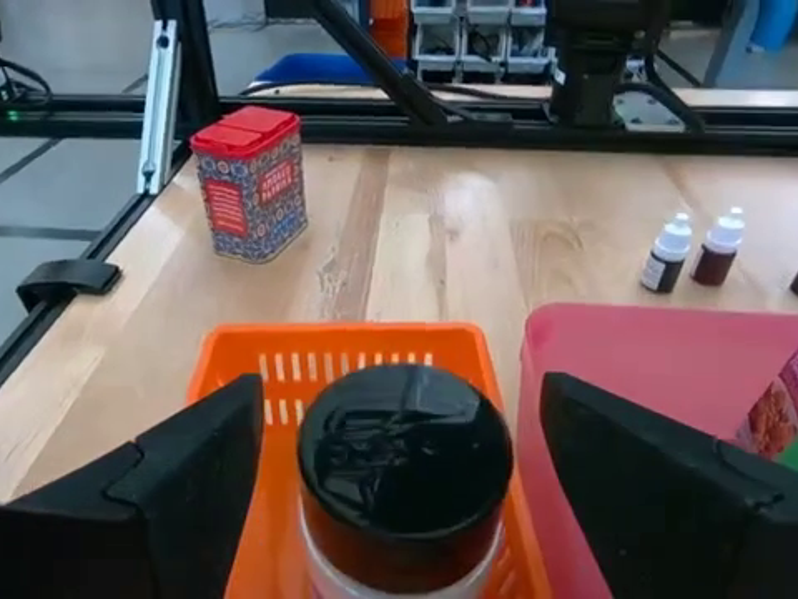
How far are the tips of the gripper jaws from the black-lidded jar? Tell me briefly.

I estimate 1.5 cm.

